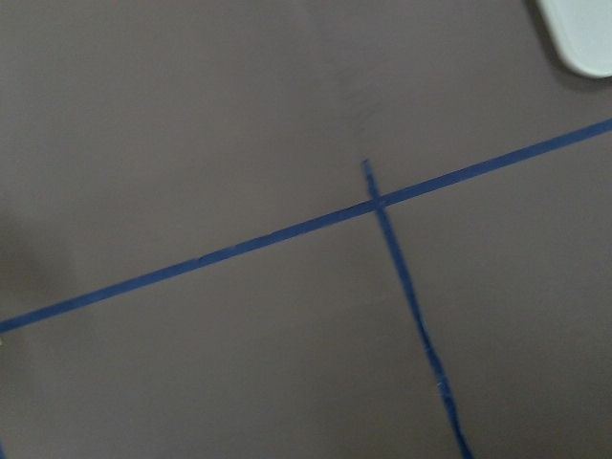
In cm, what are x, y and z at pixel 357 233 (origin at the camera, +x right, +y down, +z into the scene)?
(4.4, 0.1, 39.0)

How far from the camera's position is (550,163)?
38.8 centimetres

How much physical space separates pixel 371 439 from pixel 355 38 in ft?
1.157

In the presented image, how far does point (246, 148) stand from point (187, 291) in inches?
5.31

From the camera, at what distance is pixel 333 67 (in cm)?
38.4

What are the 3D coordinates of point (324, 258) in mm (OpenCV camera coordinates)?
(16, 23, 391)

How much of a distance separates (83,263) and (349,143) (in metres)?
0.255

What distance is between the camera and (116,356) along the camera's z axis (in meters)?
0.394

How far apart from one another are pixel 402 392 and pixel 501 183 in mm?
204

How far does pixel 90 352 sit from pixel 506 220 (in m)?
0.385

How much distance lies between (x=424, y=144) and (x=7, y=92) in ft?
1.196

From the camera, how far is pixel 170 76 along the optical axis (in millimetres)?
384

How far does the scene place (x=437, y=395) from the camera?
0.396 meters

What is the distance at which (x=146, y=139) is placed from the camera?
38.6cm

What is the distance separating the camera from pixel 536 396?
39.7cm

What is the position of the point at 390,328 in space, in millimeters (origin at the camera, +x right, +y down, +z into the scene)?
(74, 85, 393)

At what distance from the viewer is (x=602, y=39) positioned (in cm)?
38.2

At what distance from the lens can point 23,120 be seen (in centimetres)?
38.5
